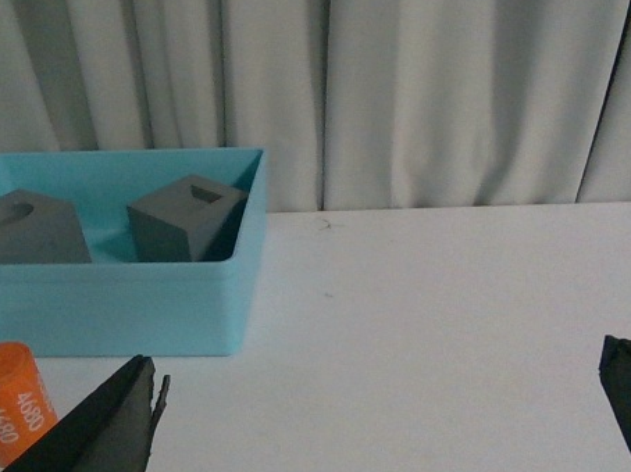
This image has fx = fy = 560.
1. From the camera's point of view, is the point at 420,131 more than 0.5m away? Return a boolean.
True
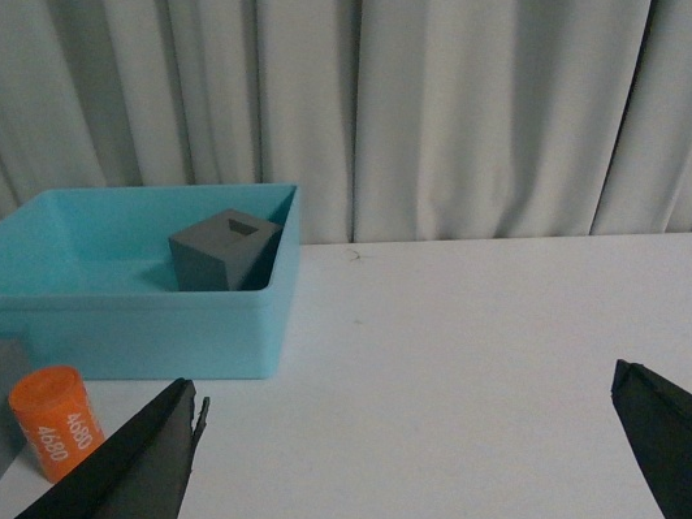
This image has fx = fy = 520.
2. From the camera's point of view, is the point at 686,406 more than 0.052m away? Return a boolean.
True
